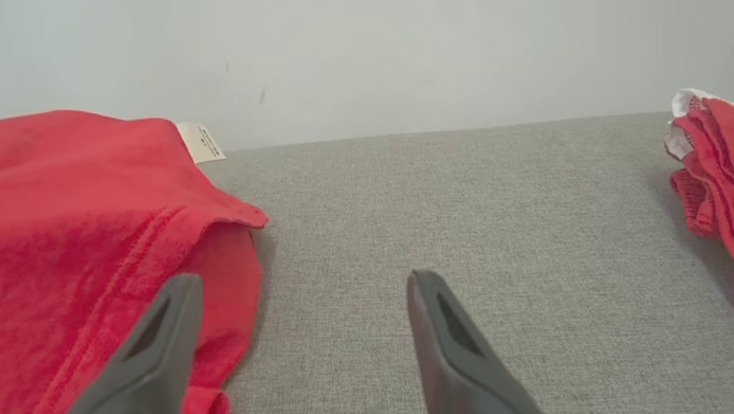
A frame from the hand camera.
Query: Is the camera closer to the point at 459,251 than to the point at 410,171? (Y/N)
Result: Y.
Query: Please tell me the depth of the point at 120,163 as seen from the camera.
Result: 24.0 cm.
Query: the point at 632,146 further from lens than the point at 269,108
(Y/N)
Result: N.
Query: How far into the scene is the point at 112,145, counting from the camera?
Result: 24.9 cm.
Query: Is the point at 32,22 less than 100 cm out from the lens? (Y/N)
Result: Y.
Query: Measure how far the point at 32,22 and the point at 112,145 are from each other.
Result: 41.0 cm.
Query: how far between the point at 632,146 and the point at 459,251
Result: 18.6 cm.
